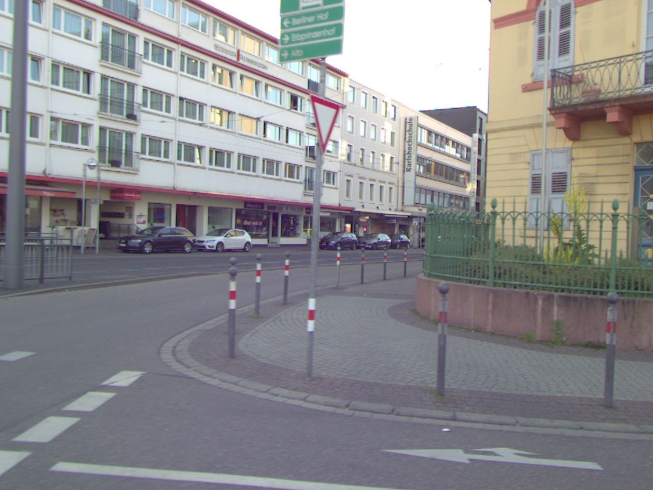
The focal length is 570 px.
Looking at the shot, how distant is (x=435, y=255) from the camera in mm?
9388

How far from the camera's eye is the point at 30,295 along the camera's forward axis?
9918mm

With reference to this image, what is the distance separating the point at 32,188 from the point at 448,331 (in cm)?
2403

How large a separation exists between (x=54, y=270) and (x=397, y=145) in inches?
2182

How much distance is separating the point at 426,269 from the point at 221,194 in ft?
106

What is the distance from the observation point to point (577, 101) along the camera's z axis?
44.4ft

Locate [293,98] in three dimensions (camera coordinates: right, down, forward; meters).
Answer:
(-0.31, -1.33, 5.36)

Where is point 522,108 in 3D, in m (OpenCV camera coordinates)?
(5.27, -3.55, 15.53)

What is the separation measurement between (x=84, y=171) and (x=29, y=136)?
11.1ft

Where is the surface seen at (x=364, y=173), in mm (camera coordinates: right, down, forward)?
(3965, -7156, 59806)

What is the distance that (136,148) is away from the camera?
34240mm

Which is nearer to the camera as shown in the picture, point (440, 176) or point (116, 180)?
point (116, 180)

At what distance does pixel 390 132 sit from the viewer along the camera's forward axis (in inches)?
2559

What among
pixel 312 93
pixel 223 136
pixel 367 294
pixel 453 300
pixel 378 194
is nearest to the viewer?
pixel 312 93

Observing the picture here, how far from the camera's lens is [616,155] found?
13766 mm

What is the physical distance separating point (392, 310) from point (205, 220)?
35.2m

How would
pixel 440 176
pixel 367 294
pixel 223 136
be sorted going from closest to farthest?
pixel 367 294
pixel 223 136
pixel 440 176

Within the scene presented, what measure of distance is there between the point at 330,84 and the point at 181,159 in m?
34.0

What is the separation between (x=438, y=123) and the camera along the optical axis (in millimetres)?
77675

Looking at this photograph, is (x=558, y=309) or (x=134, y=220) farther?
(x=134, y=220)

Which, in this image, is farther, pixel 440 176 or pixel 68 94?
pixel 440 176

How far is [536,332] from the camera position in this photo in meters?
7.84

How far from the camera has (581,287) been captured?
7642 millimetres
